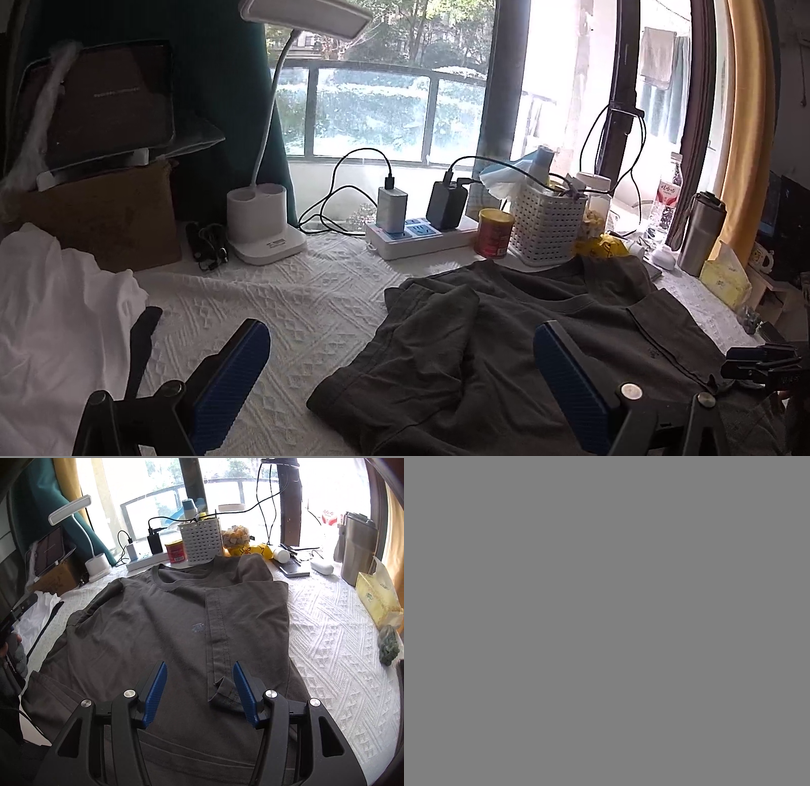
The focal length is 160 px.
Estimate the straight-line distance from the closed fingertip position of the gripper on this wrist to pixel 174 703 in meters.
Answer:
0.060

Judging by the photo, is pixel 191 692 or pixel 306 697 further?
pixel 191 692

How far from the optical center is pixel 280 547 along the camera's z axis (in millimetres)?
291

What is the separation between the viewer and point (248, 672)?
0.096 m

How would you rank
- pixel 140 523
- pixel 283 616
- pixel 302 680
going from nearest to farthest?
pixel 302 680
pixel 283 616
pixel 140 523

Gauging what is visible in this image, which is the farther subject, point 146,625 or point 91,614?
point 91,614

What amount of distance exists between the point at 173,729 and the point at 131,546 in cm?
50.3

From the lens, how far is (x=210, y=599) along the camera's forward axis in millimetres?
246

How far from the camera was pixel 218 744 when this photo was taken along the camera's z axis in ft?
0.360

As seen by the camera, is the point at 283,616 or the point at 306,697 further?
the point at 283,616

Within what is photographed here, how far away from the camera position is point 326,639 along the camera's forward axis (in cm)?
16.2

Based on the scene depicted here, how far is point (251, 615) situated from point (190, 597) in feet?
0.378

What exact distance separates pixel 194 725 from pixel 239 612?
159 millimetres

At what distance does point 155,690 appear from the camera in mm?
86

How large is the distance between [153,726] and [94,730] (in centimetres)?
9.9

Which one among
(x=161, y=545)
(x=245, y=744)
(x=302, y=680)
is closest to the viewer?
(x=245, y=744)

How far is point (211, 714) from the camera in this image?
133 millimetres

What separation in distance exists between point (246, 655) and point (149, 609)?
0.597ft

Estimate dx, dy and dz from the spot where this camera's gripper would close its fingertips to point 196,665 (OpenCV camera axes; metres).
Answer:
(-0.006, 0.014, 0.046)

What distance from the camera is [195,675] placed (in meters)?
0.167

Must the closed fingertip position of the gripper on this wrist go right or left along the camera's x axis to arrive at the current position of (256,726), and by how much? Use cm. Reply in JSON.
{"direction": "right", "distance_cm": 2.7}

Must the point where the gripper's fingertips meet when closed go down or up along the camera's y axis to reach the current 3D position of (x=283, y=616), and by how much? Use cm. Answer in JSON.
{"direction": "up", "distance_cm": 4.5}

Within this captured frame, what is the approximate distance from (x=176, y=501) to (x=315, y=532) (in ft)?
5.874

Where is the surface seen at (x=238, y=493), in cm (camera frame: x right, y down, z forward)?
(44.0, -148.4, 128.1)

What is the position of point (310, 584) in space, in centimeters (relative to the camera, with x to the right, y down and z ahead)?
(21.8, -7.6, 24.6)

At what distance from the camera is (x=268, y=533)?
0.422m

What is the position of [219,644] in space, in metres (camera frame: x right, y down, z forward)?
(0.023, 0.027, 0.190)
